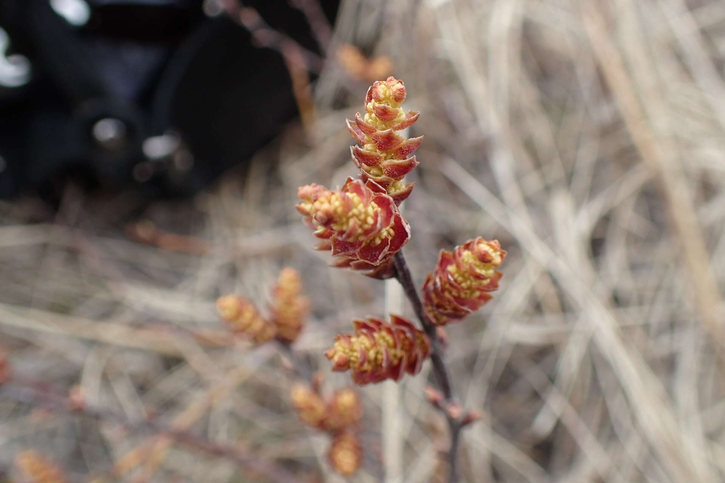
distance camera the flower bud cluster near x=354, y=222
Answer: 0.078 meters
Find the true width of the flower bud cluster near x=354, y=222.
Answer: 0.009 meters
